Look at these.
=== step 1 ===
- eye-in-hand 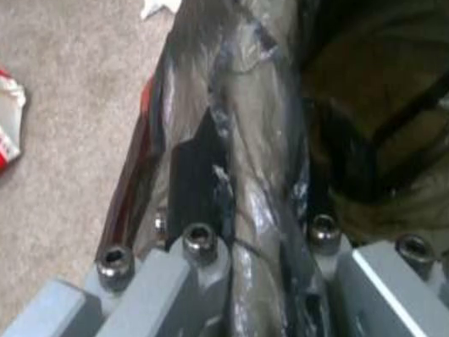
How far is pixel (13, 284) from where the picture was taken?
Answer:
about 52.4 centimeters
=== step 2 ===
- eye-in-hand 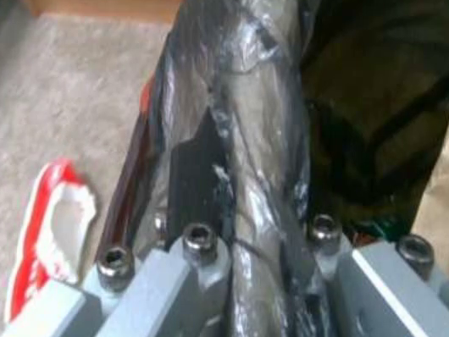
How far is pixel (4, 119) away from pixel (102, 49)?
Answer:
about 18.5 centimeters
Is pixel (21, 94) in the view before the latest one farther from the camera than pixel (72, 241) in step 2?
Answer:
yep
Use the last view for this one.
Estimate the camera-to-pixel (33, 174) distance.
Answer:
about 60.8 centimeters
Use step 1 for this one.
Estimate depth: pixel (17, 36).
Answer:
about 70.4 centimeters
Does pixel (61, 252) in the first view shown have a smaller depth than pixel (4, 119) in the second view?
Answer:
yep
